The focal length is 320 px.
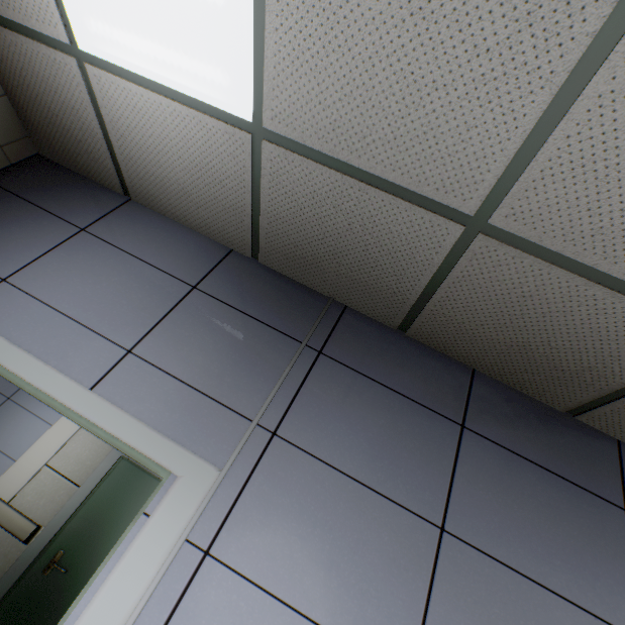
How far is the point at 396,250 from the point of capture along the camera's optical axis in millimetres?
1523

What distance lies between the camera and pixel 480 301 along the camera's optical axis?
151 centimetres

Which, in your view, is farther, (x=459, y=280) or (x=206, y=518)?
(x=459, y=280)

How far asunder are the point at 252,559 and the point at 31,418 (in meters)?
4.57

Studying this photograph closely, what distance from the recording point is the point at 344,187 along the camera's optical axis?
1417 mm

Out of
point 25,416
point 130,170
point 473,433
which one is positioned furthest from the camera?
point 25,416

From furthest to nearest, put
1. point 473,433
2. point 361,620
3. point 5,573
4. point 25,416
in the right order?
1. point 25,416
2. point 5,573
3. point 473,433
4. point 361,620

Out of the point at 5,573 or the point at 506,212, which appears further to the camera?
the point at 5,573

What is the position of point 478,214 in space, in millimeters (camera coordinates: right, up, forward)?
(641, 378, 1252)

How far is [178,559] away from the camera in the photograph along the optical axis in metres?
1.16

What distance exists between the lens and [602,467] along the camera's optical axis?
161 centimetres

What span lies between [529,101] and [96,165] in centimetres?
237

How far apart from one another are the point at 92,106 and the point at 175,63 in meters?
0.73

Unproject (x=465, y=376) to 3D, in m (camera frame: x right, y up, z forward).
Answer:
(0.86, -0.36, 1.80)

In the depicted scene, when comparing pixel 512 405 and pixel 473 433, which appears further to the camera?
pixel 512 405

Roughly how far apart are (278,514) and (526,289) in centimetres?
138

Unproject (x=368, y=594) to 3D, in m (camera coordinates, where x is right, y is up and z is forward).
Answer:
(0.21, -1.05, 1.18)

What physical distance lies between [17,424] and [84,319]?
3866 millimetres

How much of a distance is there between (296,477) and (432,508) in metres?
0.61

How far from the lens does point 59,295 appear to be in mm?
1703

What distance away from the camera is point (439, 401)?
66.3 inches

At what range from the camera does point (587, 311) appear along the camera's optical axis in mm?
1305

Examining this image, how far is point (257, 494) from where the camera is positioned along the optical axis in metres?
1.31
